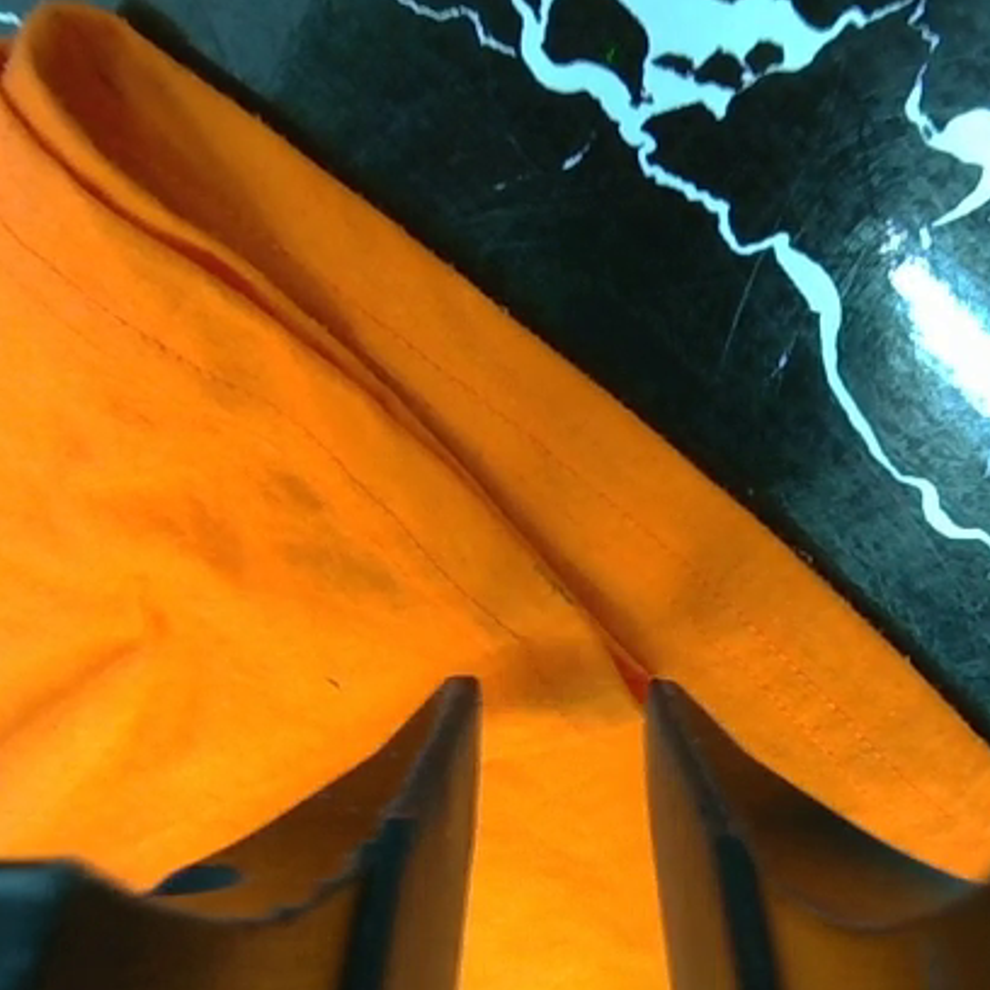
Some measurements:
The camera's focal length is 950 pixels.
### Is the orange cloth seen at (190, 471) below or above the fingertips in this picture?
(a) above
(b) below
a

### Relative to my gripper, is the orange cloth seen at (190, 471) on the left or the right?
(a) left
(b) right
a

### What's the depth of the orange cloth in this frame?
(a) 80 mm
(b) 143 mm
b

